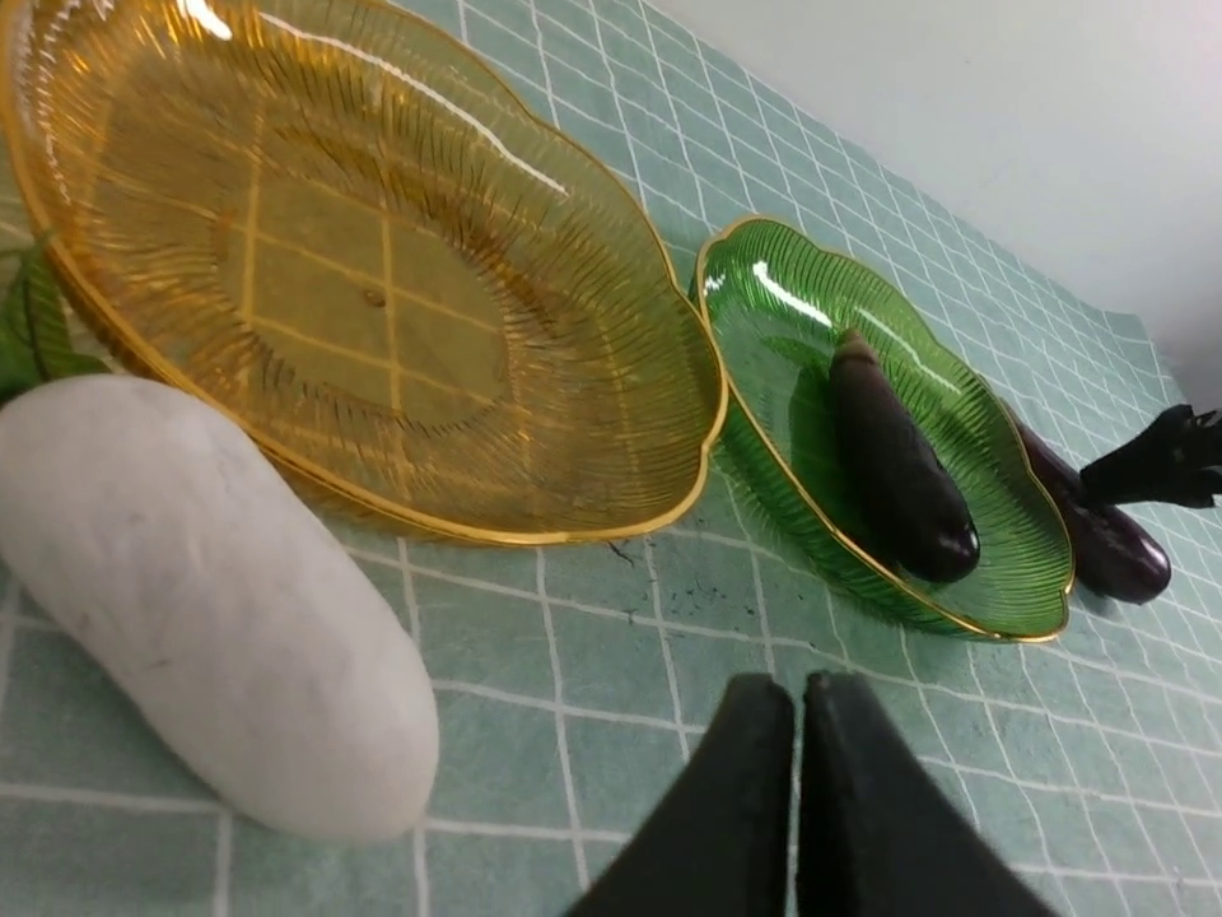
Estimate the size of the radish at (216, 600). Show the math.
Actual size: about 12.3 cm
Edge pixels: (26, 393), (417, 820)
Size in pixels = sqrt((417 - 26)^2 + (820 - 393)^2) = 579 px
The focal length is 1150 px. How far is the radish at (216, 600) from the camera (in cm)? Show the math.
Depth = focal length * actual size / size in pixels = 1150 * 12.3 / 579 = 24.4 cm
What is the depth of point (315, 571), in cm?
24.7
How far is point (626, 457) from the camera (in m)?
0.42
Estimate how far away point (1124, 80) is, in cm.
84.8
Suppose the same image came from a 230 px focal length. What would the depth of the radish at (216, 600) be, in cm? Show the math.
Depth = focal length * actual size / size in pixels = 230 * 12.3 / 579 = 4.9 cm
